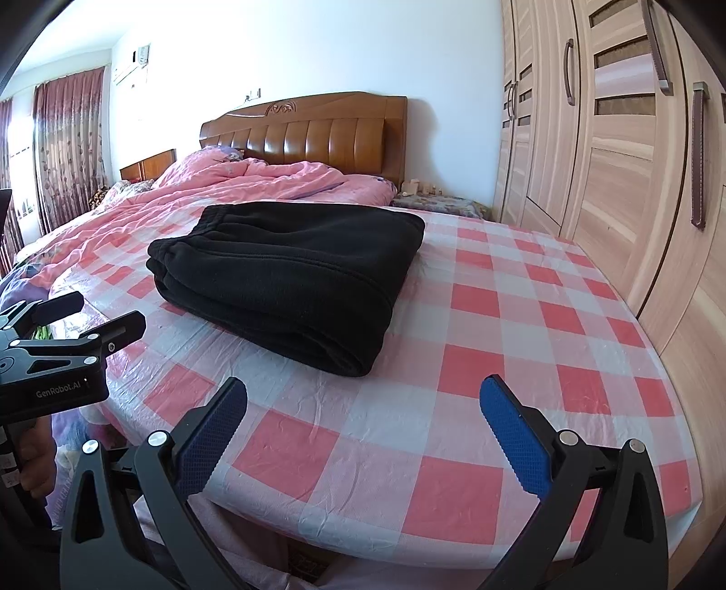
Q: So which is further, point (274, 388) or point (495, 281)?
A: Point (495, 281)
Q: Tell me if point (439, 370) is beyond 10cm from the camera.
A: Yes
Q: camera to point (562, 119) distance pls
Use cm.
A: 50.8cm
Q: distance camera point (408, 201)
Use cm.
A: 151.0cm
Q: Estimate how far from the lens point (357, 259) is. Use cm.
A: 22.2cm
Q: distance camera point (476, 80)
Use cm.
A: 123.9cm
Q: what is distance between point (476, 80) and point (495, 281)
Use cm.
A: 171.3cm
